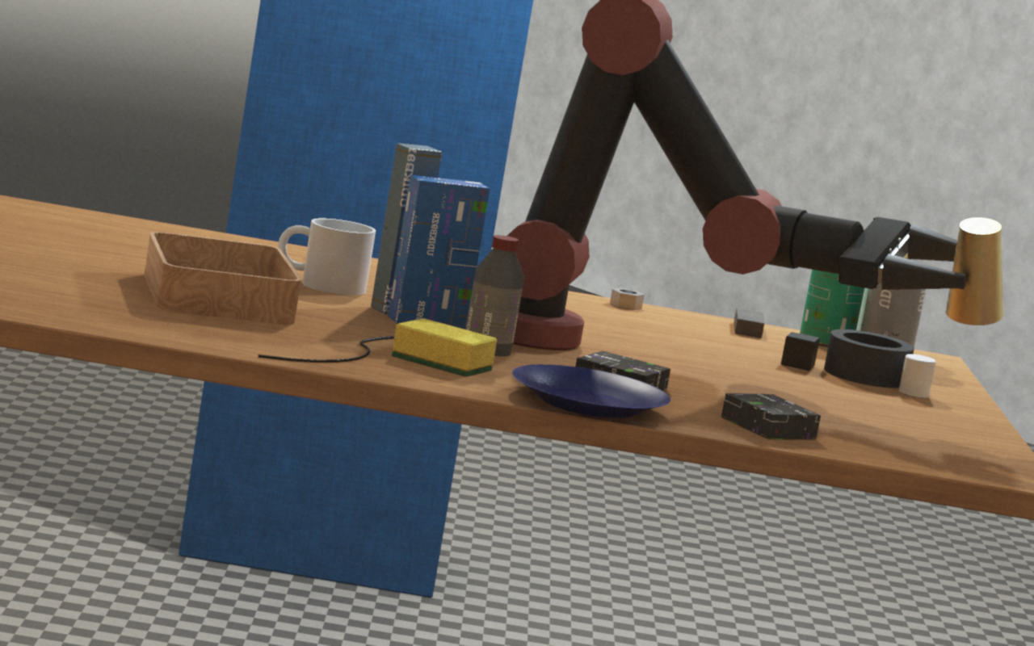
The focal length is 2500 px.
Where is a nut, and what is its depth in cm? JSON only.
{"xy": [627, 299], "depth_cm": 336.3}
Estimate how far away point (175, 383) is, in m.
5.851
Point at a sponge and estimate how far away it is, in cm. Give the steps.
Position in the image: (444, 347)
Endpoints: (395, 334), (493, 360)
Size in pixels = √((493 − 395)² + (360 − 334)²) = 101 px
Actual size ≈ 11.4 cm
Distance = focal length × actual size / size in pixels = 2500 × 11.4 / 101 = 282.2 cm
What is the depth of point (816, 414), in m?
2.766
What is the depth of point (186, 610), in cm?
428.1
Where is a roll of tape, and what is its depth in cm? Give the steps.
Position in the image: (867, 358)
Endpoints: (827, 350), (903, 365)
Size in pixels = √((903 − 827)² + (365 − 350)²) = 77 px
Actual size ≈ 9.7 cm
Distance = focal length × actual size / size in pixels = 2500 × 9.7 / 77 = 314.9 cm
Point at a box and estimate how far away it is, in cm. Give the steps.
Position in the image: (438, 250)
Endpoints: (399, 246), (477, 259)
Size in pixels = √((477 − 399)² + (259 − 246)²) = 79 px
Actual size ≈ 9.7 cm
Distance = focal length × actual size / size in pixels = 2500 × 9.7 / 79 = 307.0 cm
